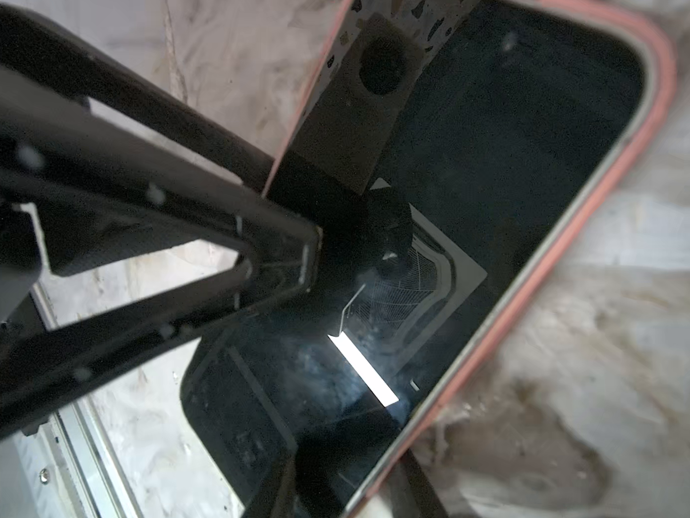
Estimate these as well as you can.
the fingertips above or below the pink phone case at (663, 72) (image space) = below
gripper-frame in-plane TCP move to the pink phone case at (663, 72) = right: 6.2cm and up: 9.1cm
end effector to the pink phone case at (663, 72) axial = 1.1cm
